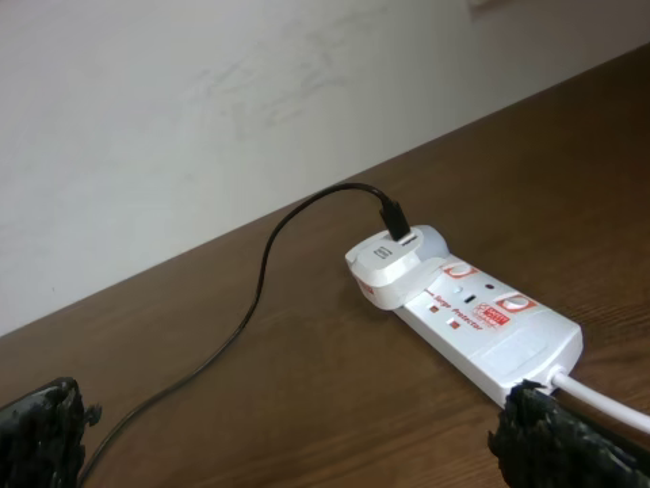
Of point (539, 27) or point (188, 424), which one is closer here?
point (188, 424)

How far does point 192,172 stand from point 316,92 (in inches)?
7.64

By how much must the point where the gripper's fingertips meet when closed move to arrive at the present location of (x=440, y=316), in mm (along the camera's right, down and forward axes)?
(85, 15, 214)

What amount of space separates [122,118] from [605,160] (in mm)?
536

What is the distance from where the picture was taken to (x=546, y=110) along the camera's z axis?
0.569m

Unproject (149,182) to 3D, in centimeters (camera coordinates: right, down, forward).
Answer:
(-23.6, -8.3, 57.6)

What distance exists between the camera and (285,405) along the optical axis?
326 mm

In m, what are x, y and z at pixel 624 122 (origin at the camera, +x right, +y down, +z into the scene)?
(0.314, -0.127, 0.478)

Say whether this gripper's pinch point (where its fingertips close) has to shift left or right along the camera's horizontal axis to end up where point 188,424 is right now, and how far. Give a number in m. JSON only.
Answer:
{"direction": "left", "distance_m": 0.102}

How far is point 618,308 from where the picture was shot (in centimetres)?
29.2

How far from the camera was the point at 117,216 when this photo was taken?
58.8 cm

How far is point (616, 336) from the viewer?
27.6 centimetres

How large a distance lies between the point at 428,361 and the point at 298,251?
23.3 cm

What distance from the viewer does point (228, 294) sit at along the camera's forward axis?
486mm

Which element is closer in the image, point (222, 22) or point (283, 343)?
point (283, 343)

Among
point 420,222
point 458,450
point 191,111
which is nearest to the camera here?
point 458,450

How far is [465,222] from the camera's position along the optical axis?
1.422 ft

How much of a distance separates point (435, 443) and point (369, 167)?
429 mm

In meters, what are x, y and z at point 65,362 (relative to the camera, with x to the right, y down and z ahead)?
(-0.306, 0.140, 0.498)

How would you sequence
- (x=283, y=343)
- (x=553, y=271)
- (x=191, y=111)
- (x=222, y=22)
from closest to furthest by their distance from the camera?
(x=553, y=271), (x=283, y=343), (x=222, y=22), (x=191, y=111)

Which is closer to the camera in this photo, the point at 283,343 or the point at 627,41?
the point at 283,343

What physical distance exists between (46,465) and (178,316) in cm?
42.9

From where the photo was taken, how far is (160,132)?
55.1 centimetres

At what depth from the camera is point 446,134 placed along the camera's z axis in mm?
623

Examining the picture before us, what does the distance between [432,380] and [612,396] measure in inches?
3.90

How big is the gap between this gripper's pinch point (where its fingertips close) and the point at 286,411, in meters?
0.243

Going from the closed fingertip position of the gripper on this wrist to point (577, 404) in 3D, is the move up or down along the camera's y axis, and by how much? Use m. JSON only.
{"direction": "down", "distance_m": 0.054}
